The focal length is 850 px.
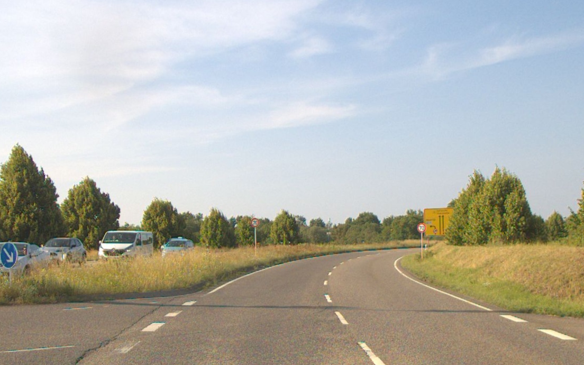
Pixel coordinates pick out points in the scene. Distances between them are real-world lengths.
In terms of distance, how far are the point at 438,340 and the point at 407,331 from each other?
47.5 inches

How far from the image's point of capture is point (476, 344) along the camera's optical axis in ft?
43.6

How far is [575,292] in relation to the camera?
2381 cm

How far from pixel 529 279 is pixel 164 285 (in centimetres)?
1121

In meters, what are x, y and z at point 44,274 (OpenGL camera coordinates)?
(-6.13, -2.16, -20.87)

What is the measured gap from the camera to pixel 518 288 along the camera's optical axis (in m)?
25.8

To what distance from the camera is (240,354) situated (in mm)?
11757

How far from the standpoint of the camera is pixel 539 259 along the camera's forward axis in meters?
28.1

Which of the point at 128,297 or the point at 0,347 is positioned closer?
the point at 0,347

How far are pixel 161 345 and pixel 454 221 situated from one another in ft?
192

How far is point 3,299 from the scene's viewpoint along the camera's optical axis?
19.1 m

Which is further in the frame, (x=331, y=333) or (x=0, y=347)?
(x=331, y=333)

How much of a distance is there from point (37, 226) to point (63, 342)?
62.2 meters

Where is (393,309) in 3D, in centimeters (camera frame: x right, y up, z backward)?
(241, -286, -2026)

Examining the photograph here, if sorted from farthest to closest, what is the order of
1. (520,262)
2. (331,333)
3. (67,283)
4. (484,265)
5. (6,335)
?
(484,265) > (520,262) > (67,283) > (331,333) > (6,335)

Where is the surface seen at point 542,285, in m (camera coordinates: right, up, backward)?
(7.39, -2.92, -25.45)

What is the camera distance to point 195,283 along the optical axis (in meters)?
27.8

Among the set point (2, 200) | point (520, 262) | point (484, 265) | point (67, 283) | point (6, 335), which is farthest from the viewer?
point (2, 200)

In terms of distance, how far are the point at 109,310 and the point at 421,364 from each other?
30.2 ft

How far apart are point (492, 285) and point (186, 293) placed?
9.81m

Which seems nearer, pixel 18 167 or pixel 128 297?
pixel 128 297

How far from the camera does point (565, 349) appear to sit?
1285cm

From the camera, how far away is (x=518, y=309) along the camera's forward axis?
20500 mm
